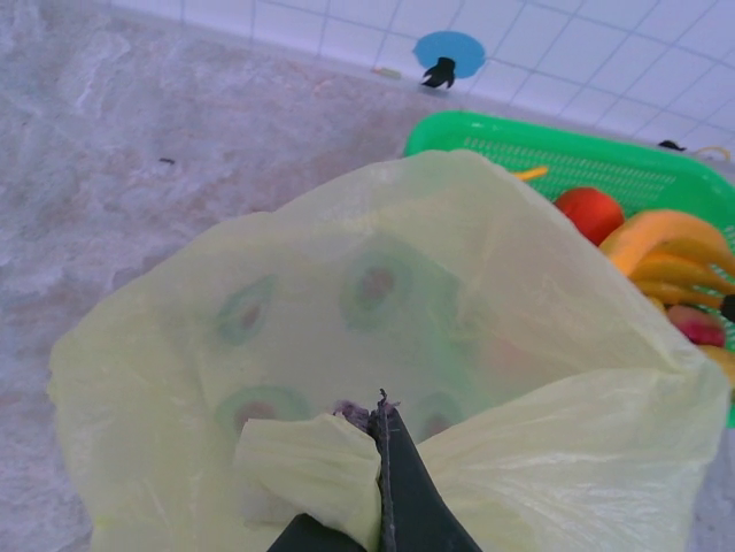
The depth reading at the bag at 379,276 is 32.4 centimetres.
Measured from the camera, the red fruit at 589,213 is 41.6 centimetres away.
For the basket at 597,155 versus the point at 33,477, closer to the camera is the point at 33,477.
